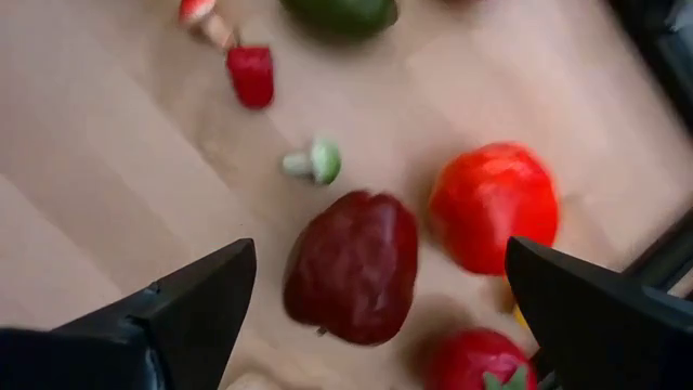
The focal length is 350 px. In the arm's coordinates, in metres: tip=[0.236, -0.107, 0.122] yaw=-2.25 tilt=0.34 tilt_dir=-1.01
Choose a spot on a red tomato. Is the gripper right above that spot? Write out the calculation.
Red tomato: pixel (493, 206)
Where the gripper would land: (350, 225)
Offset right in the image ≈ 0.080 m
Offset up in the image ≈ 0.008 m
Image right, in the arm's axes = (cos(yaw), sin(yaw)) = (cos(-2.25), sin(-2.25)) = (-0.628, -0.778)
Image up, in the arm's axes = (-sin(yaw), cos(yaw)) = (0.778, -0.628)
Move = offset right × image right + offset up × image up = 0.080 × (-0.628, -0.778) + 0.008 × (0.778, -0.628) = (-0.044, -0.067) m
New position = tip + move = (0.236, -0.107) + (-0.044, -0.067) = (0.192, -0.174) m
Distance to move = √((-0.044)² + (-0.067)²) = 0.080 m
Lined up (within 0.02 m)? 0.080 ≥ 0.02, so no
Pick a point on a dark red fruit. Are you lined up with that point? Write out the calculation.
Dark red fruit: pixel (352, 265)
Where the gripper would land: (350, 225)
Offset right in the image ≈ -0.001 m
Offset up in the image ≈ -0.020 m
Image right, in the arm's axes = (cos(yaw), sin(yaw)) = (cos(-2.25), sin(-2.25)) = (-0.628, -0.778)
Image up, in the arm's axes = (-sin(yaw), cos(yaw)) = (0.778, -0.628)
Move = offset right × image right + offset up × image up = -0.001 × (-0.628, -0.778) + (-0.020) × (0.778, -0.628) = (-0.015, 0.013) m
New position = tip + move = (0.236, -0.107) + (-0.015, 0.013) = (0.221, -0.094) m
Distance to move = √((-0.015)² + 0.013²) = 0.01985 m
Lined up (within 0.02 m)? 0.01985 < 0.02, so yes
